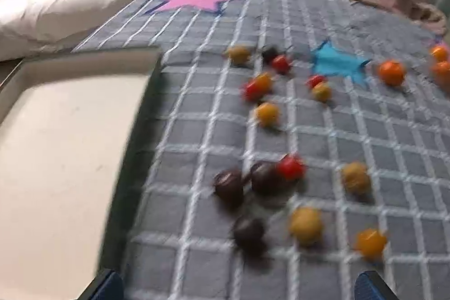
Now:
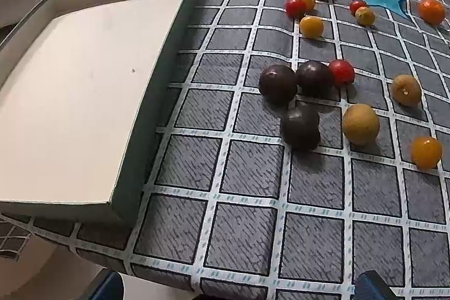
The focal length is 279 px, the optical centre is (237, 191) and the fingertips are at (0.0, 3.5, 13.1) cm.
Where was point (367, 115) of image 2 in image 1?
[312, 218]
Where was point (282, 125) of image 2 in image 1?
[233, 231]
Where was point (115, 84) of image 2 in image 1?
[83, 179]
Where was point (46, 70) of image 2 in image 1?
[19, 153]
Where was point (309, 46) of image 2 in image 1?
[264, 135]
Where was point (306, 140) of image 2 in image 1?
[255, 247]
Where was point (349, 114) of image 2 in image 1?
[295, 218]
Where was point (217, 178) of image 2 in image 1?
[176, 284]
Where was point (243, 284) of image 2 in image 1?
out of view
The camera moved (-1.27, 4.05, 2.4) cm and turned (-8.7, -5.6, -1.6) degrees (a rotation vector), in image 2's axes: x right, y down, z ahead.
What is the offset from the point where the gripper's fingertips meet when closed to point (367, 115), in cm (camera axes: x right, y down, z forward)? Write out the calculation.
Same point in image 1: (312, 218)
Lens distortion: too large to triangulate
Depth by eye ≈ 15.6 cm
Right of the camera ≈ 8.1 cm
Down from the camera ≈ -4.8 cm
Offset = (right, down, depth) − fingertips = (8.1, -4.8, 15.6) − (0.0, 3.5, 13.1) = (8.1, -8.3, 2.5) cm
Between the fingers? no
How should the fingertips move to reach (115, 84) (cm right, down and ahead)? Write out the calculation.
Same point in image 1: (83, 179)
Lens distortion: too large to triangulate
Depth by eye ≈ 19.2 cm
Right of the camera ≈ -9.6 cm
Down from the camera ≈ -8.5 cm
Offset = (right, down, depth) − fingertips = (-9.6, -8.5, 19.2) − (0.0, 3.5, 13.1) = (-9.6, -12.0, 6.1) cm
Between the fingers? no
